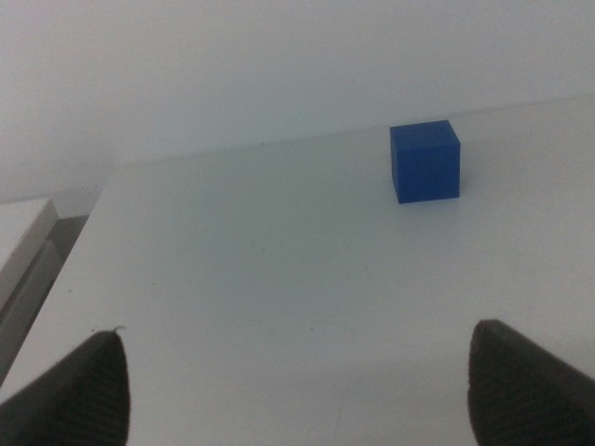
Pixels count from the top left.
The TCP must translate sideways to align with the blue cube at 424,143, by 11.1cm to the right.
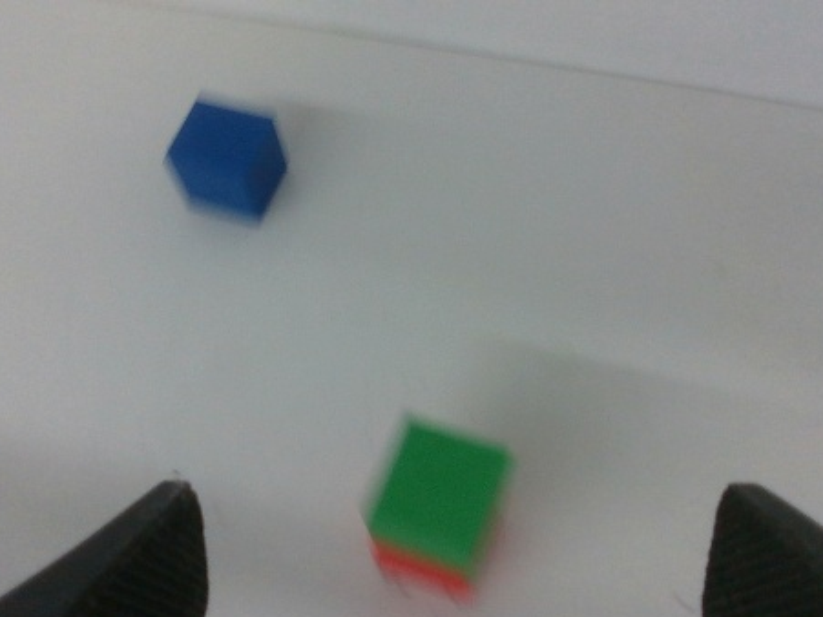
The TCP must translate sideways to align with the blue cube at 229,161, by 11.2cm to the left.
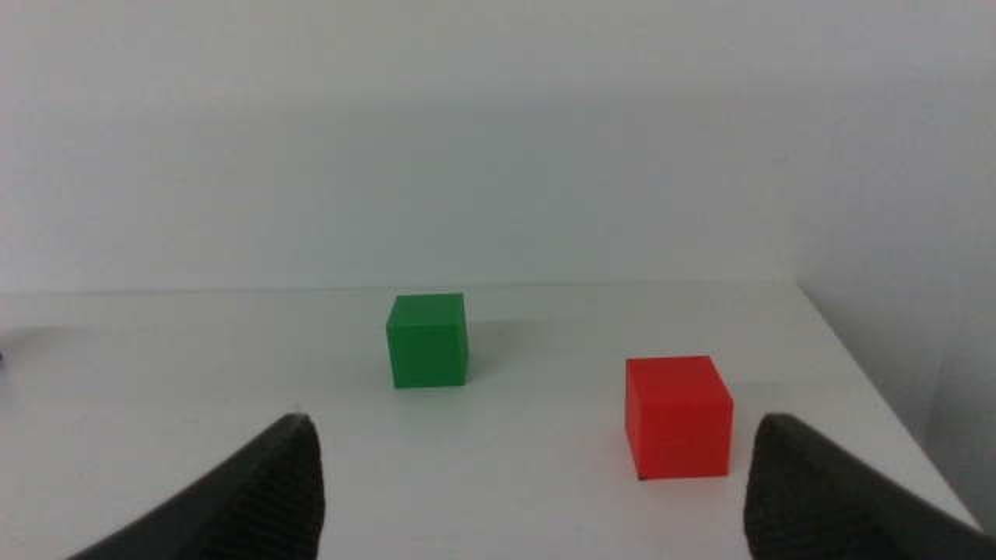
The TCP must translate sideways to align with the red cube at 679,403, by 8.8cm to the right.
